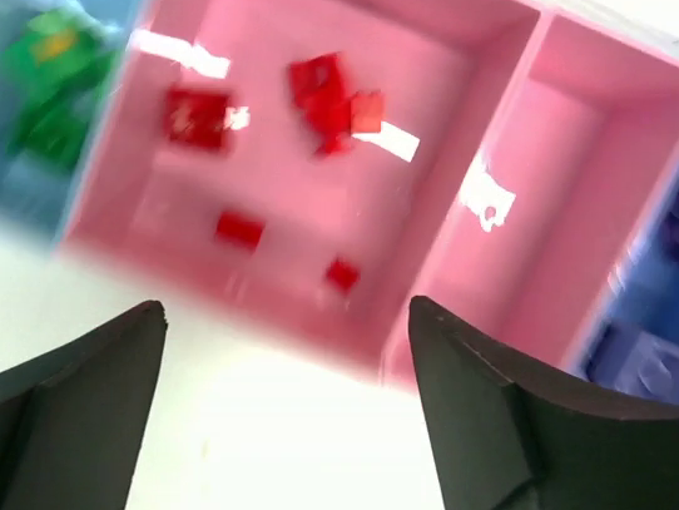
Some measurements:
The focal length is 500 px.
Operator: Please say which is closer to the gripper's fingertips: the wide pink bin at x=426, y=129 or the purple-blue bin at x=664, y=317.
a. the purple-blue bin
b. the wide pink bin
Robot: b. the wide pink bin
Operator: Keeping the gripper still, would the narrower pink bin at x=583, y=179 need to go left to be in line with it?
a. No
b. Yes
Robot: b. Yes
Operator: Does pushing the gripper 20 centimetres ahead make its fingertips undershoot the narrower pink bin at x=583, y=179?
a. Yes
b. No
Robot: b. No
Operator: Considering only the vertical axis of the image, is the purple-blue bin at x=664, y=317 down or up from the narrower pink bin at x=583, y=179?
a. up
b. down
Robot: b. down
